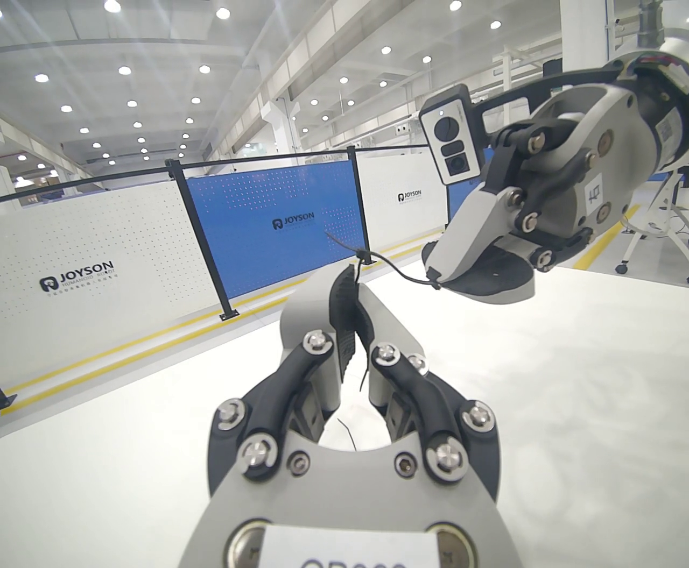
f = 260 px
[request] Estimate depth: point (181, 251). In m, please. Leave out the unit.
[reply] 1.744
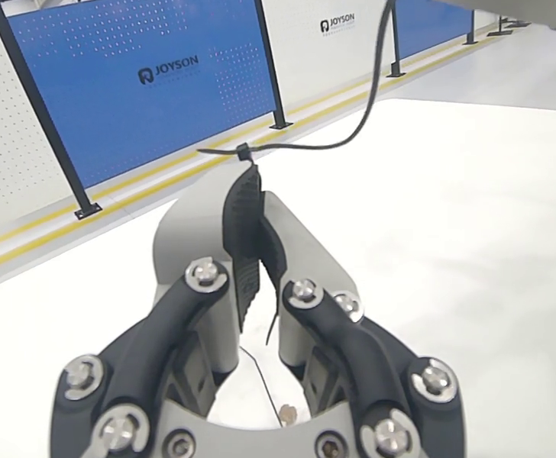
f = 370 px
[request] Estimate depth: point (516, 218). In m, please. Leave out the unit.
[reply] 0.333
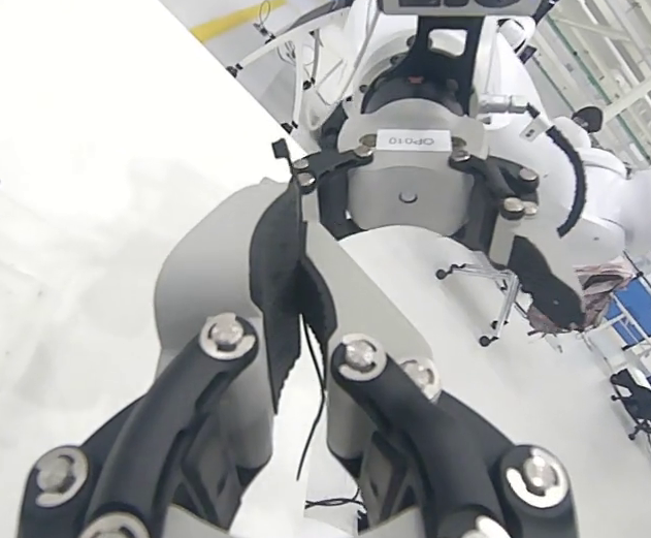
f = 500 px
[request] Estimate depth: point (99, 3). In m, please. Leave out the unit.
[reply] 0.516
